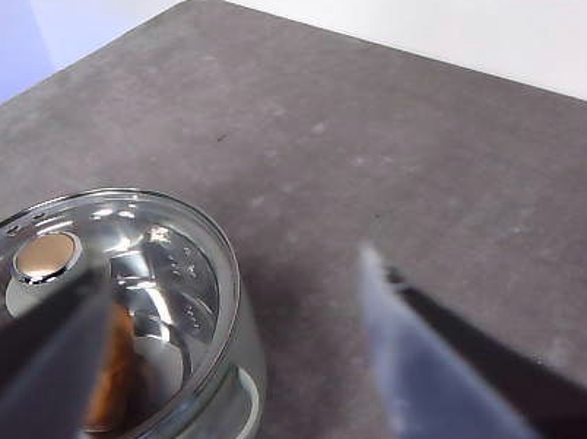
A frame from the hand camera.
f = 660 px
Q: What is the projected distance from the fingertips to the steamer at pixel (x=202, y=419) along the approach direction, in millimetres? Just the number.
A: 199
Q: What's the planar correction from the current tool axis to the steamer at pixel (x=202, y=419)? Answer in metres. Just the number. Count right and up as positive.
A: (-0.023, -0.223)
